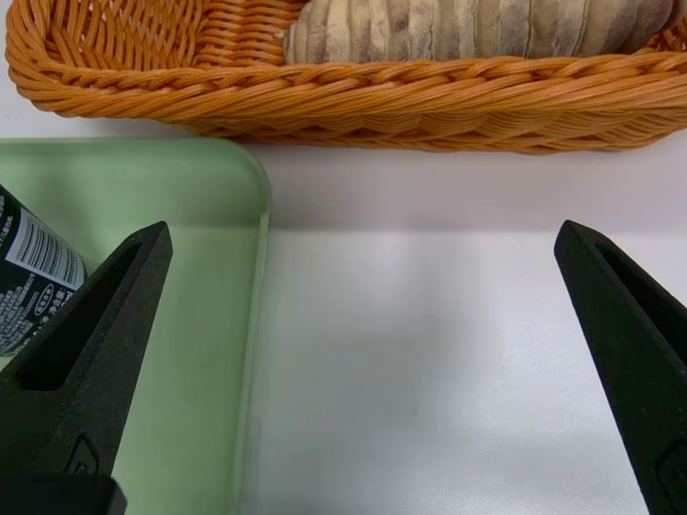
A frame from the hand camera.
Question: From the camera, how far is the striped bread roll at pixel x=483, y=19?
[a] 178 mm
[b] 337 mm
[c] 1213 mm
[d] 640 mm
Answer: a

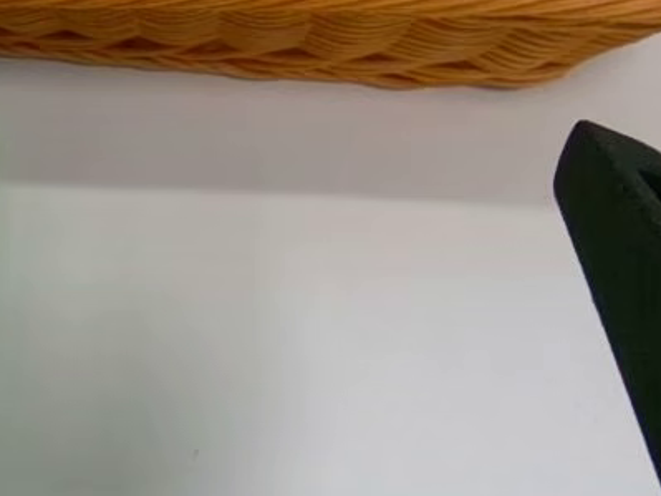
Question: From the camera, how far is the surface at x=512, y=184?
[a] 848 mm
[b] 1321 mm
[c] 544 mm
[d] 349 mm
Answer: d

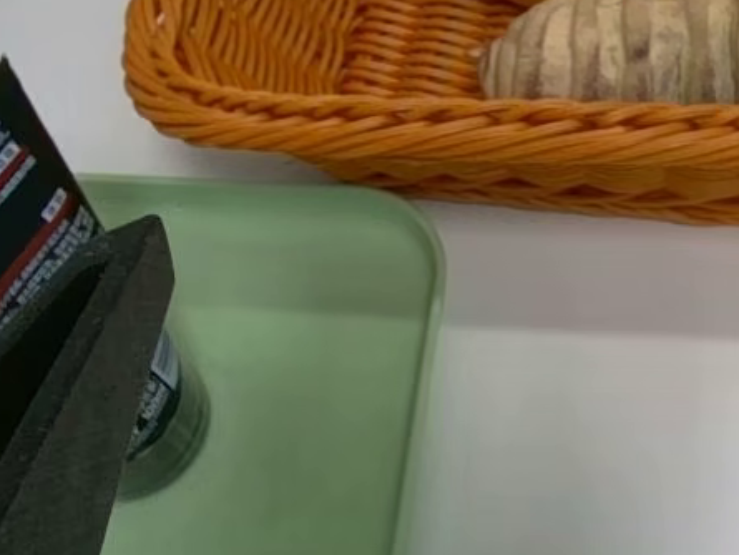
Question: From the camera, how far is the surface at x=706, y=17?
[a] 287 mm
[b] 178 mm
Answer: a

